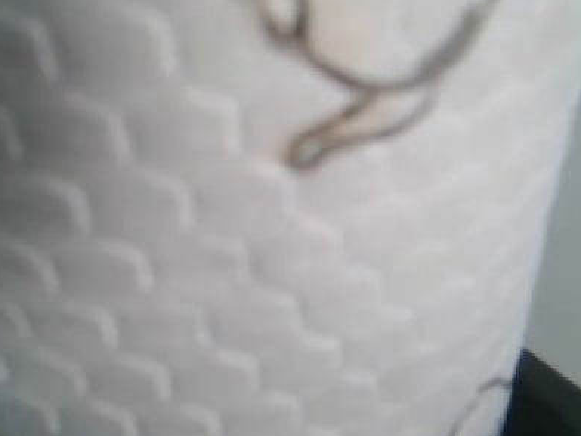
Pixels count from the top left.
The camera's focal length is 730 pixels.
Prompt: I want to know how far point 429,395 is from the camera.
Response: It's about 7.0 centimeters away.

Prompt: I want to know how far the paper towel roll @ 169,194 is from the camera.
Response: It's about 5.2 centimeters away.

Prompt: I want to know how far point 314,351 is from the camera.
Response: It's about 6.1 centimeters away.

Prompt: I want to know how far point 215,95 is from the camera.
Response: It's about 4.9 centimeters away.

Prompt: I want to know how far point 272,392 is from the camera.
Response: It's about 6.3 centimeters away.

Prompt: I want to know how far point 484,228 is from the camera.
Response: It's about 6.3 centimeters away.

